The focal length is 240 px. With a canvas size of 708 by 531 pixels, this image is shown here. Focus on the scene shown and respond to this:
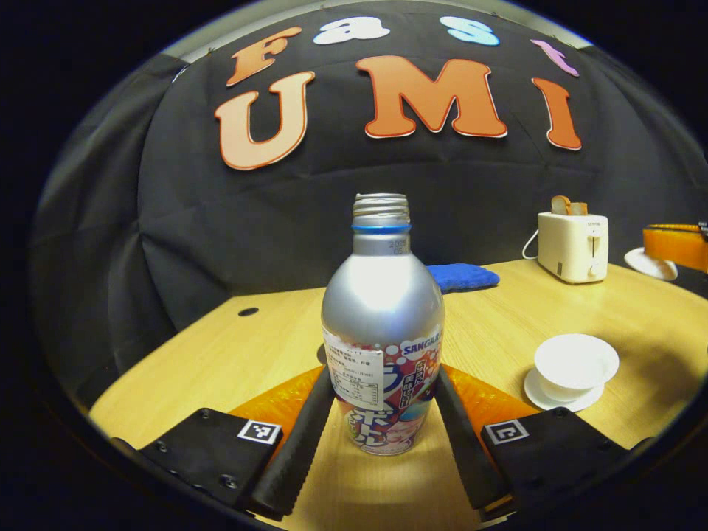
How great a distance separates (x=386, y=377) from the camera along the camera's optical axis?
9.3 centimetres

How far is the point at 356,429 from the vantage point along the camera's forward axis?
0.114m

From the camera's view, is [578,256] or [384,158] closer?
[578,256]

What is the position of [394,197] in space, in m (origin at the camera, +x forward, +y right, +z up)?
(0.101, 0.018, 0.035)

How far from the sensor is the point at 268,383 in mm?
247

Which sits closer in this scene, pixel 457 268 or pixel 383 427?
pixel 383 427

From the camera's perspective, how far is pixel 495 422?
6.2 centimetres

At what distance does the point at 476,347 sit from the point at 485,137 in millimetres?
567

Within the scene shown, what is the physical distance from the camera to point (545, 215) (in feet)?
1.438

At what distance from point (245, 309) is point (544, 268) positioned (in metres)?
0.784

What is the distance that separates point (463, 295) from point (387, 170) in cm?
36.9

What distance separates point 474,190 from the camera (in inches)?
20.36

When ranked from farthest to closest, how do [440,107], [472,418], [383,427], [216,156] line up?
[216,156] → [440,107] → [383,427] → [472,418]

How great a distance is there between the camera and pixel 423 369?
97mm

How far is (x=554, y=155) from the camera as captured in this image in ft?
1.411

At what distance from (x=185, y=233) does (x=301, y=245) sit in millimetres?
427

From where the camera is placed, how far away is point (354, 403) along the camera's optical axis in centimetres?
10.4

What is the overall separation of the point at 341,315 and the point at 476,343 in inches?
9.38

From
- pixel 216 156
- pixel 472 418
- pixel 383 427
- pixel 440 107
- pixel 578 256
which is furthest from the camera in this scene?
pixel 216 156

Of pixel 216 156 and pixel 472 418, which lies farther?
pixel 216 156

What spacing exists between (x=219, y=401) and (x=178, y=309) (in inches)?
28.32

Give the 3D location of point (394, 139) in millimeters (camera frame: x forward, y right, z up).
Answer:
(492, 91, 347)

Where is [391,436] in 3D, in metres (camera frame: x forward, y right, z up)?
(0.107, 0.019, -0.118)
